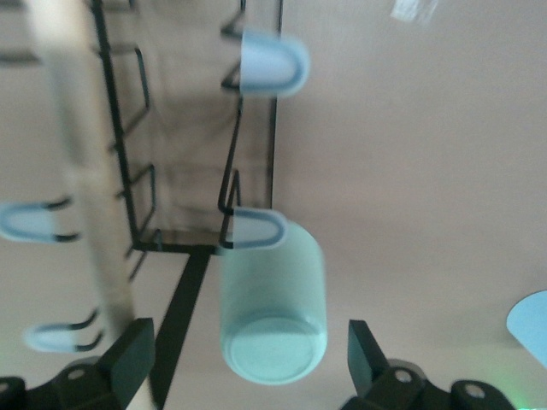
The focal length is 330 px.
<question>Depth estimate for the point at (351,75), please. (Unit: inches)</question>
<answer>Its depth is about 9.9 in.</answer>
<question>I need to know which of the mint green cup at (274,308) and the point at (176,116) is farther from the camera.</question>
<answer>The point at (176,116), I'd say.</answer>
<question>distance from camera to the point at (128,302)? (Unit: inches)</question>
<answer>It's 5.3 in away.</answer>
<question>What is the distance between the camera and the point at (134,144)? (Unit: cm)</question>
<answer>Estimated at 27.6 cm.</answer>
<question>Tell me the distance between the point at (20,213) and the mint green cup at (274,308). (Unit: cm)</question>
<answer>Around 14.0 cm.</answer>
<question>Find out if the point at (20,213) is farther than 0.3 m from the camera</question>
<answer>no</answer>
